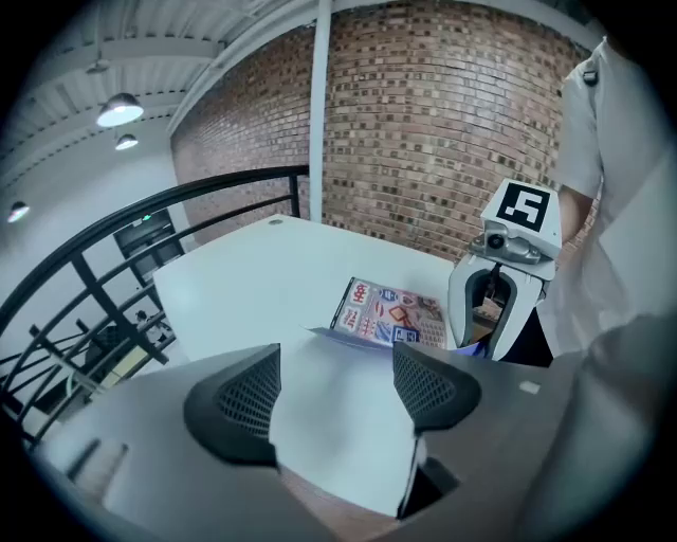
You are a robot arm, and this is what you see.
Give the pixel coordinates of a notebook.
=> (389, 310)
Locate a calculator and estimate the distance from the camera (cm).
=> no calculator in view
